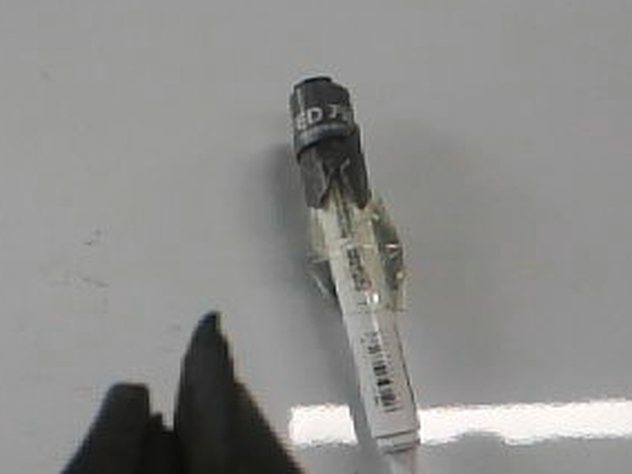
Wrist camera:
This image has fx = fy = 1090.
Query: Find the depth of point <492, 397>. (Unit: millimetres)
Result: 355 millimetres
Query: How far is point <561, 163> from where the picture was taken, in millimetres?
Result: 374 millimetres
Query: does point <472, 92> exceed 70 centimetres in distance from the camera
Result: nope
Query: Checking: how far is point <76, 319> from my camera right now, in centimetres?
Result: 34.8 centimetres
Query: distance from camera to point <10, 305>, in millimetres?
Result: 347 millimetres
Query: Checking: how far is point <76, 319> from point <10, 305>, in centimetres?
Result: 2.2 centimetres
